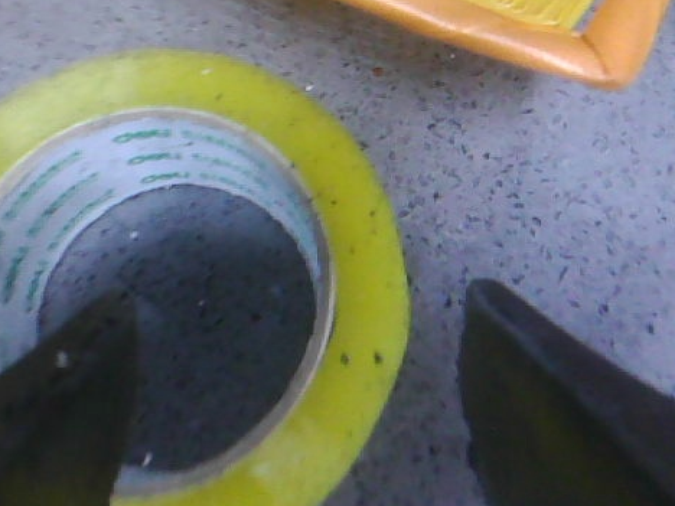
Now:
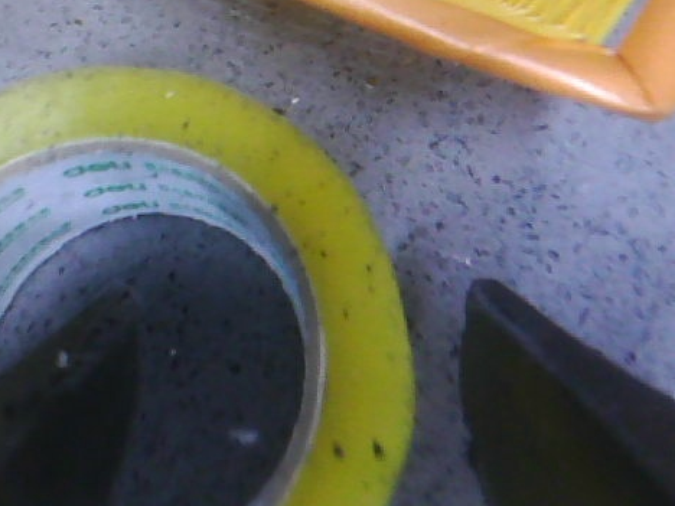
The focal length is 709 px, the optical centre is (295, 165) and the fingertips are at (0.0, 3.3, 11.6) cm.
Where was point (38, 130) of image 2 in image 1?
[95, 100]
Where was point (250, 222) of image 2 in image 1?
[270, 183]
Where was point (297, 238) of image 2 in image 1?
[312, 189]
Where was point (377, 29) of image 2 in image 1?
[380, 15]
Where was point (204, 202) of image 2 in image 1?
[230, 170]
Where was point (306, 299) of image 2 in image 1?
[318, 239]
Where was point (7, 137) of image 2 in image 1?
[70, 106]
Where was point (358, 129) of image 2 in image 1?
[365, 112]
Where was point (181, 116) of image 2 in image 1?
[214, 89]
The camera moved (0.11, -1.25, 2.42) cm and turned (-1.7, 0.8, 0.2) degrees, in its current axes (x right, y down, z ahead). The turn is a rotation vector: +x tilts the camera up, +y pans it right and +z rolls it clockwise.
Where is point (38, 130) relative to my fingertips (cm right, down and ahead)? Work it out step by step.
Match in image 1: (95, 100)
Lens distortion: small
Without the rotation = (95, 100) rotated by (1.7, -0.8, -0.2) degrees = (83, 79)
Disparity in y = 79 − 130 = -51 px
Pixels from centre = 79 − 165 = -86 px
Depth = (focal length × move down − pixels from centre × move ahead) / disparity = (709 × (-1.25) − (-86) × 2.42) / (-51) = (-886.25 − (-208.12)) / (-51) = -678.13 / (-51) = 13.3 cm
Right of the camera = (x − centre x) × depth / focal length = (38 − 295) × 13.3 / 709 = -4.8 cm
Down from the camera = (y − centre y) × depth / focal length = (130 − 165) × 13.3 / 709 = -0.7 cm
From the fingertips = (right, down, depth) − fingertips = (-4.8, -0.7, 13.3) − (0.0, 3.3, 11.6) = (-4.8, -4.0, 1.7) cm
Between the fingers? no
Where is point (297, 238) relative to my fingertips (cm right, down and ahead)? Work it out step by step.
Match in image 1: (312, 189)
Lens distortion: small
Without the rotation = (312, 189) rotated by (1.7, -0.8, -0.2) degrees = (302, 168)
Disparity in y = 168 − 238 = -70 px
Pixels from centre = 168 − 165 = 3 px
Depth = (focal length × move down − pixels from centre × move ahead) / disparity = (709 × (-1.25) − 3 × 2.42) / (-70) = (-886.25 − 7.26) / (-70) = -893.51 / (-70) = 12.8 cm
Right of the camera = (x − centre x) × depth / focal length = (297 − 295) × 12.8 / 709 = 0.0 cm
Down from the camera = (y − centre y) × depth / focal length = (238 − 165) × 12.8 / 709 = 1.3 cm
From the fingertips = (right, down, depth) − fingertips = (0.0, 1.3, 12.8) − (0.0, 3.3, 11.6) = (0.0, -2.0, 1.2) cm
Between the fingers? no
